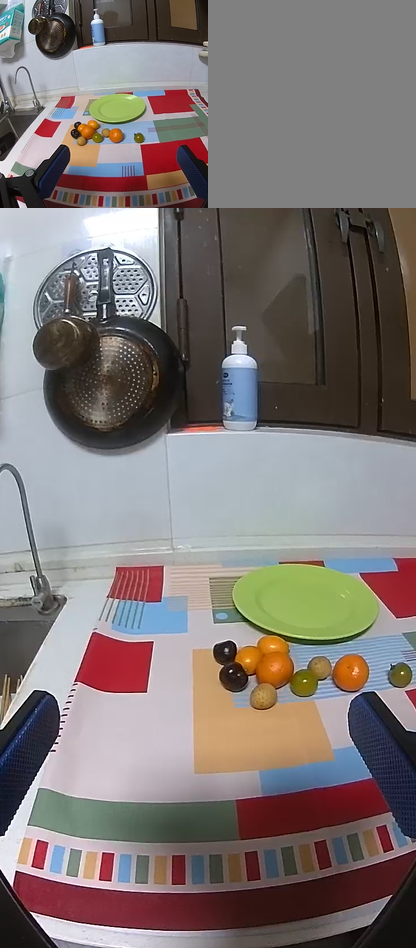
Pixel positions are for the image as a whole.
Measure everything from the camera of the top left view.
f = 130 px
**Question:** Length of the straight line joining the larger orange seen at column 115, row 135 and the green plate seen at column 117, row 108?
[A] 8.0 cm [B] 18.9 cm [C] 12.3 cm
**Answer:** [B]

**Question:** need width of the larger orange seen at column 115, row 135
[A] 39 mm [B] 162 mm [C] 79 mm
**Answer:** [A]

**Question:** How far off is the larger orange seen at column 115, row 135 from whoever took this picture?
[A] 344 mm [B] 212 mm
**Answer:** [A]

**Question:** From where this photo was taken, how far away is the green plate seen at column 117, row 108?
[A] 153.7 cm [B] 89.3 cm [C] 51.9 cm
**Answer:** [C]

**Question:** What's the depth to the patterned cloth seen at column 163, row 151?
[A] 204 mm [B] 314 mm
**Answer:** [B]

